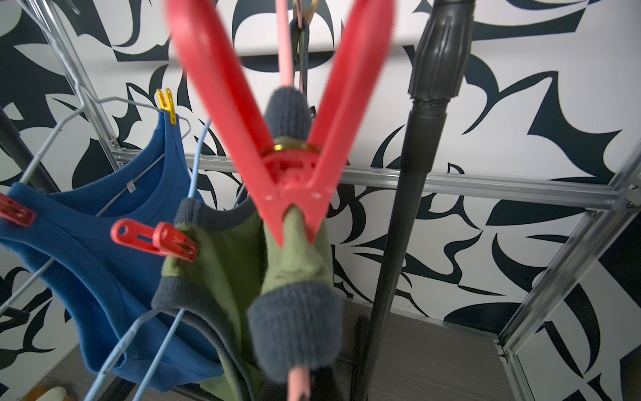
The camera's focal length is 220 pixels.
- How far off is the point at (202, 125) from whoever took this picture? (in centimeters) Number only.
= 57.6
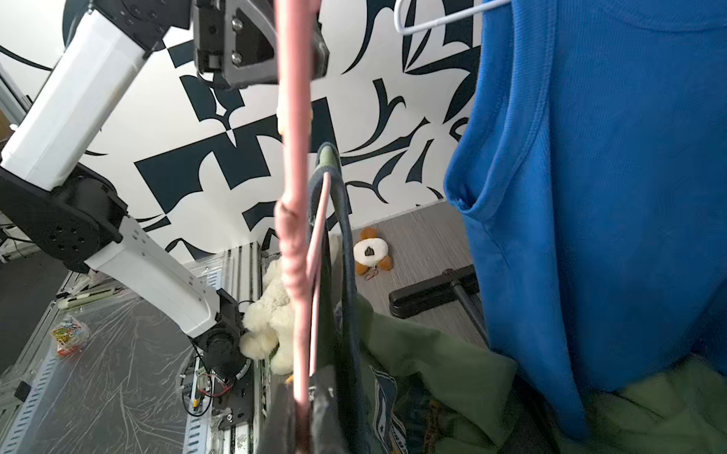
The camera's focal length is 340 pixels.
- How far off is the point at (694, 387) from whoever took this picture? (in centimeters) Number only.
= 44.5
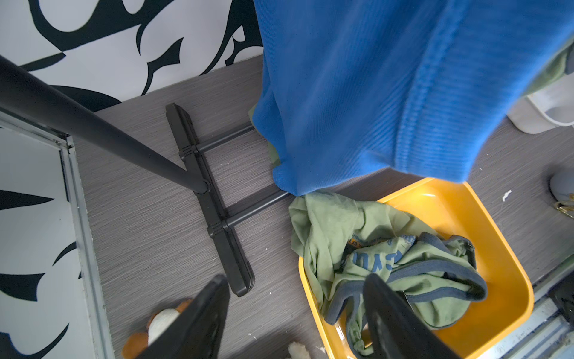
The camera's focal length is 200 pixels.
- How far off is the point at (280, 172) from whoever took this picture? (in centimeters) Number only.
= 39.7
